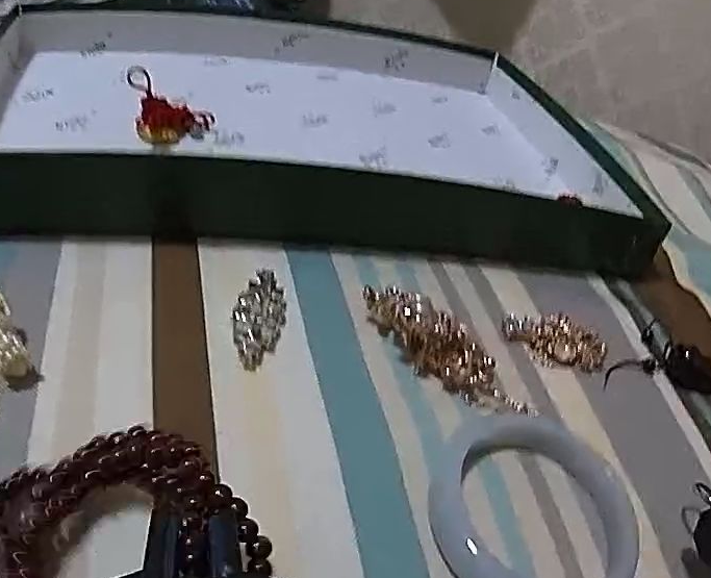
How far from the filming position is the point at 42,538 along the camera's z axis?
0.122 m

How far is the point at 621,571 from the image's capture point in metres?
0.162

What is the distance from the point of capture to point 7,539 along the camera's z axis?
116 millimetres

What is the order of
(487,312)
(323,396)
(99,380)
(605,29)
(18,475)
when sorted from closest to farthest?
1. (18,475)
2. (99,380)
3. (323,396)
4. (487,312)
5. (605,29)

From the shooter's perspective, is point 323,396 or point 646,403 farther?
point 646,403

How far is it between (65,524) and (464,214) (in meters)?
0.191

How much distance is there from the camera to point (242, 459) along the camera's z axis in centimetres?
16.3

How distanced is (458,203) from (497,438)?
10.1 cm

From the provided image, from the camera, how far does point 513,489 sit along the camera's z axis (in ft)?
0.597

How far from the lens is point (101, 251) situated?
0.216 meters

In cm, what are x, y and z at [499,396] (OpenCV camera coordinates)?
(5.0, 3.5, 21.3)

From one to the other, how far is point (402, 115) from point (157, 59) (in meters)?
0.155

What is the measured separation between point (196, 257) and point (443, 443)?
10.9 cm

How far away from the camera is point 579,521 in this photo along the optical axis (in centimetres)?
18.0

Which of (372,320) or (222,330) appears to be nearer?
(222,330)

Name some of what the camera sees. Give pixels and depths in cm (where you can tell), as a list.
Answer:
- shallow green box (278, 212): 23.7 cm
- dark red bead bracelet (60, 505)

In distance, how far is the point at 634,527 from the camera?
17.3 cm

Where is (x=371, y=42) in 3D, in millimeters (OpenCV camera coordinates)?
(18, -168, 419)
